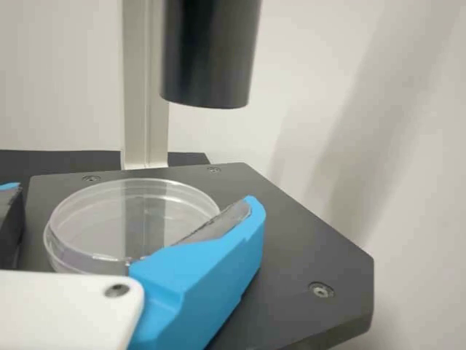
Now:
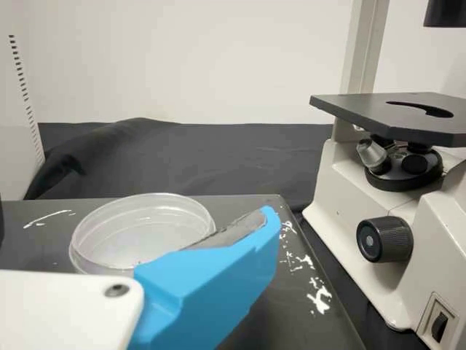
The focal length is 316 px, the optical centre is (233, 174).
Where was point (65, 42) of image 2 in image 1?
out of view
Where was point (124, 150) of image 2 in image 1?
out of view
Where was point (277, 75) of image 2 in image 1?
[99, 57]
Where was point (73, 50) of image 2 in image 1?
out of view
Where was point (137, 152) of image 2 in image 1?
out of view
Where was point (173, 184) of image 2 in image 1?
out of view
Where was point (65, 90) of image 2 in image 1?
out of view
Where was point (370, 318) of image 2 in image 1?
out of view
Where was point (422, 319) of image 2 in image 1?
out of view
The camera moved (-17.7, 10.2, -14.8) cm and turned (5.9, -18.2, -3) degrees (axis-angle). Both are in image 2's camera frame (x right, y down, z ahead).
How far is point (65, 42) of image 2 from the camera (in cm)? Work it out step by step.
Same point in image 1: out of view, so can't triangulate
Depth ≈ 91.8 cm
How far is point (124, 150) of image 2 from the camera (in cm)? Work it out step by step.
Same point in image 1: out of view, so can't triangulate
Depth ≈ 74.5 cm
